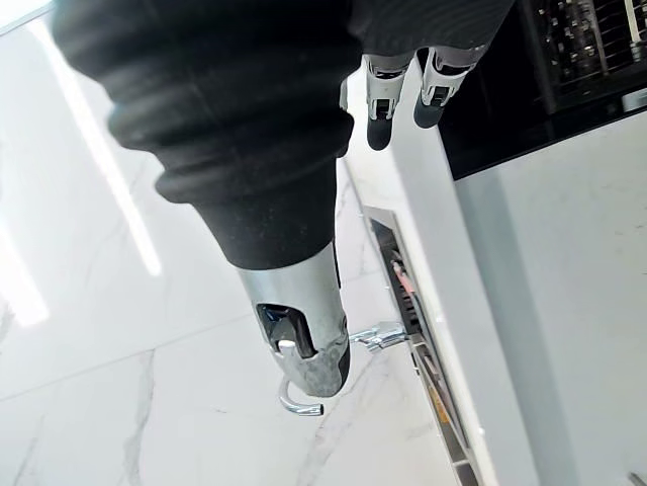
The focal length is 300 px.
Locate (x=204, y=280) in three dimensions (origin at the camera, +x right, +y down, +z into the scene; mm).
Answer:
(-259, 63, 718)

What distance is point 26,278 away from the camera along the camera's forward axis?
0.70m

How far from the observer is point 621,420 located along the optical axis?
1.102 feet

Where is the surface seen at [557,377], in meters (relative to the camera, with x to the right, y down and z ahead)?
(0.259, 0.132, 0.328)

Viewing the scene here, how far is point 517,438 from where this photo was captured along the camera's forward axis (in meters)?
0.32

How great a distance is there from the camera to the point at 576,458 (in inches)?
13.30

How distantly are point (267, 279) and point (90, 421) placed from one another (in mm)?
944

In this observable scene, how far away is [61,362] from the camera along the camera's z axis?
71.8 cm

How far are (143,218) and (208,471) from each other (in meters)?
0.65

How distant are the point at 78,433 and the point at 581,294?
103.0cm

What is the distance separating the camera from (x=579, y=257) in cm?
31.7

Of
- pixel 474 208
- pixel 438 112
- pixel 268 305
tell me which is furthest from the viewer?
pixel 474 208

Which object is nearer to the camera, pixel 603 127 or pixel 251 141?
pixel 251 141

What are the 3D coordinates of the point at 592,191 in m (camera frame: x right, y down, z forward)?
(0.282, -0.063, 0.311)

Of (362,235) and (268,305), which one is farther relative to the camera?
(362,235)

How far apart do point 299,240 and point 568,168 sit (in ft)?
1.20

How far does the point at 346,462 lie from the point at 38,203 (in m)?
0.98

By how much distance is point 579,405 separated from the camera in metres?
0.33

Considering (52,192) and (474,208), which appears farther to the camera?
(52,192)

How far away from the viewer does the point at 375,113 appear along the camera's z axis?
16.4 cm

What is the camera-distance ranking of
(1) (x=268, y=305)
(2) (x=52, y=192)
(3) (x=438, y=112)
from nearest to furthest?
(1) (x=268, y=305)
(3) (x=438, y=112)
(2) (x=52, y=192)

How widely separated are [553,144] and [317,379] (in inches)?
14.09

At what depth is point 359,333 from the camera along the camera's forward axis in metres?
0.76
